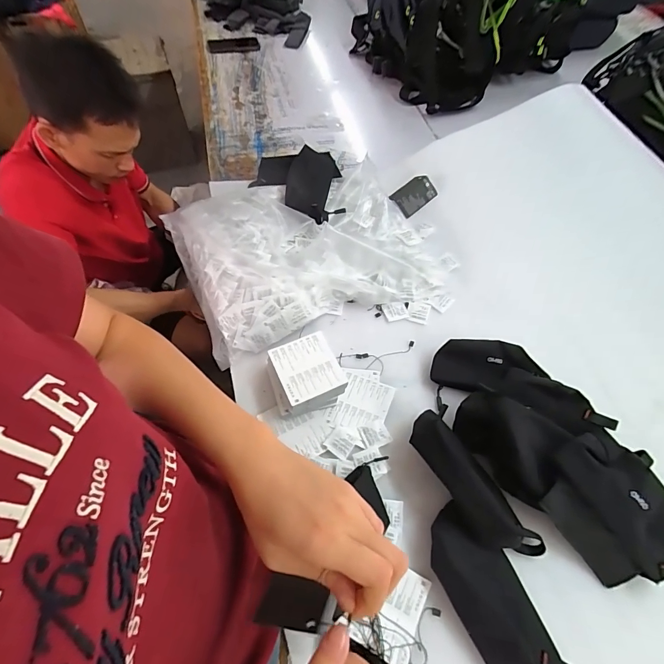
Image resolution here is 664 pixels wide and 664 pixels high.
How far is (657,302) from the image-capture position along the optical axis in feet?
3.561

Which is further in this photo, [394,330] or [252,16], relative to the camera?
[252,16]

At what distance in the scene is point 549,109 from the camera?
91.6 centimetres

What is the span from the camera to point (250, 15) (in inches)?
53.37

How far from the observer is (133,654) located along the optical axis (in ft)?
0.640

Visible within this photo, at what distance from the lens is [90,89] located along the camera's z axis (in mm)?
659

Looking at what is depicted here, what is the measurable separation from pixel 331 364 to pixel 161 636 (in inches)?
15.09

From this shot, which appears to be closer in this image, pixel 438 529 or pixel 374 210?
pixel 438 529

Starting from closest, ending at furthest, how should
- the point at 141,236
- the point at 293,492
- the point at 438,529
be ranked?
the point at 293,492 → the point at 438,529 → the point at 141,236

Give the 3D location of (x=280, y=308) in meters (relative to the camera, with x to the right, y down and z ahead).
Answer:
(-0.086, -0.039, 0.614)

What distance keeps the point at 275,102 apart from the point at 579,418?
107.1 centimetres

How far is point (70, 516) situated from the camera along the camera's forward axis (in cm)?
16.1

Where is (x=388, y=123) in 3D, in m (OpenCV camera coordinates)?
(0.184, -0.677, 1.203)

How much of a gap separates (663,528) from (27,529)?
647 mm

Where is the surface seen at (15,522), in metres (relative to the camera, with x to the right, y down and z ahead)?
(-0.126, 0.076, 0.148)

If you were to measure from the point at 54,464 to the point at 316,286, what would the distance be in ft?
1.702

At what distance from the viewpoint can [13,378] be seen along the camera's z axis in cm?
16.5

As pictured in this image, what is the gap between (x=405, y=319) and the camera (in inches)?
26.79

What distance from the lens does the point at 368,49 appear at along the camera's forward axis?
1.229 meters

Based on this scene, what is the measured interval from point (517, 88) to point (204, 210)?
1.250 m

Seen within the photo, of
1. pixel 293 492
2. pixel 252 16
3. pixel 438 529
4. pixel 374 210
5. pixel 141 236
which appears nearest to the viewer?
pixel 293 492

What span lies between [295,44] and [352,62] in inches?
8.49

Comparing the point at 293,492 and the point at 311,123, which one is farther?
the point at 311,123
